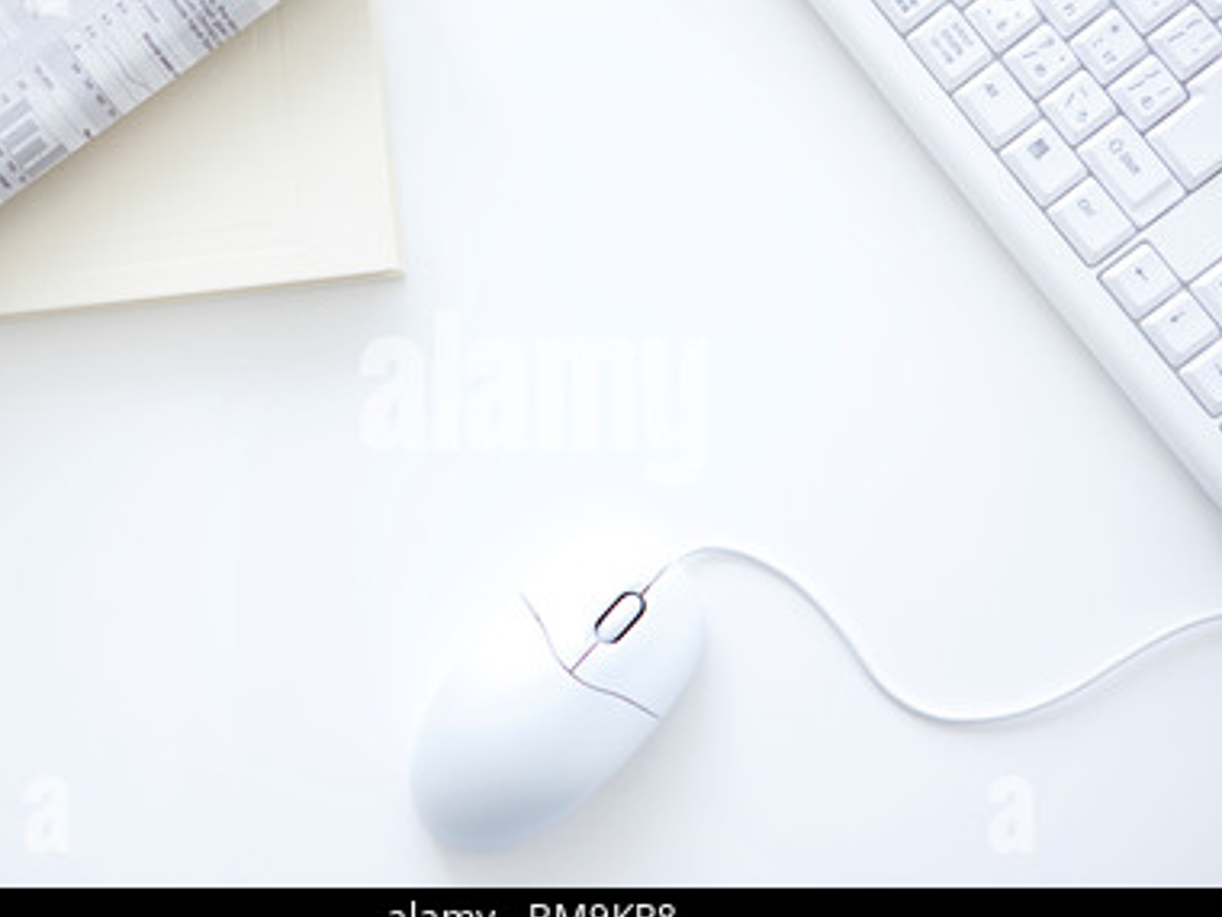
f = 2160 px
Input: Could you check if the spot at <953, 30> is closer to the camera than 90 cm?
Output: Yes.
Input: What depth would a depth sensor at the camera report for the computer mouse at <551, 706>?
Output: It's roughly 62.2 cm from the lens.
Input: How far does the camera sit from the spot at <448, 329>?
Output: 65.0 cm or so.
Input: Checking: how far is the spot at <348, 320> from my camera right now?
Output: It's about 65.2 cm away.
